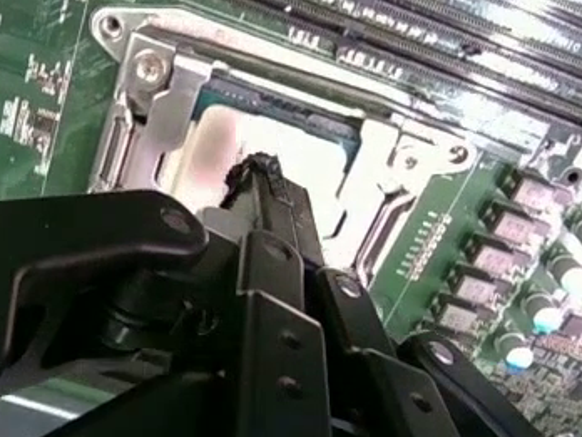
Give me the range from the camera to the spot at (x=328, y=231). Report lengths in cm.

About 18.3 cm

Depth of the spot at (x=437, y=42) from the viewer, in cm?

About 16.6 cm

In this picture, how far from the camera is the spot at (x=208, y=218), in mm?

About 130 mm

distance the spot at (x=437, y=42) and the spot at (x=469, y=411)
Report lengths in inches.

About 3.6 in

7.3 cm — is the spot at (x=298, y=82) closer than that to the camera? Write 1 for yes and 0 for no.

0

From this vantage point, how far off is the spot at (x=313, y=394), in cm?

About 8.4 cm

